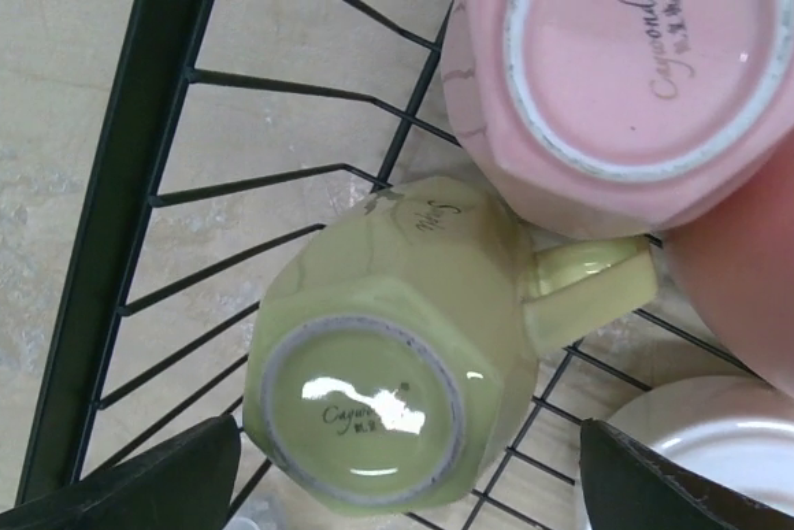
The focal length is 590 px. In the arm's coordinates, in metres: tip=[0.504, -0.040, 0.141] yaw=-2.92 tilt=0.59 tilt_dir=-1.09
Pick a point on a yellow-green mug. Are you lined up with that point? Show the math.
Yellow-green mug: at (418, 307)
Spot straight below the gripper: (407, 428)
Error right in the image ≈ 0.006 m
Error up in the image ≈ 0.037 m
Image right, in the arm's axes = (cos(yaw), sin(yaw)) = (cos(-2.92), sin(-2.92)) = (-0.976, -0.220)
Image up, in the arm's axes = (-sin(yaw), cos(yaw)) = (0.220, -0.976)
Move = error right × image right + error up × image up = 0.006 × (-0.976, -0.220) + 0.037 × (0.220, -0.976) = (0.002, -0.037) m
New position = tip + move = (0.504, -0.040) + (0.002, -0.037) = (0.506, -0.077) m
Length of the move = √(0.002² + (-0.037)²) = 0.037 m
Lined up (within 0.02 m)? 0.037 ≥ 0.02, so no
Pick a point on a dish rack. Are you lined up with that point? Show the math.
Dish rack: at (160, 74)
Spot straight below the gripper: (407, 428)
Error right in the image ≈ -0.038 m
Error up in the image ≈ 0.079 m
Image right, in the arm's axes = (cos(yaw), sin(yaw)) = (cos(-2.92), sin(-2.92)) = (-0.976, -0.220)
Image up, in the arm's axes = (-sin(yaw), cos(yaw)) = (0.220, -0.976)
Move = error right × image right + error up × image up = -0.038 × (-0.976, -0.220) + 0.079 × (0.220, -0.976) = (0.054, -0.069) m
New position = tip + move = (0.504, -0.040) + (0.054, -0.069) = (0.558, -0.109) m
Length of the move = √(0.054² + (-0.069)²) = 0.088 m
Lined up (within 0.02 m)? 0.088 ≥ 0.02, so no
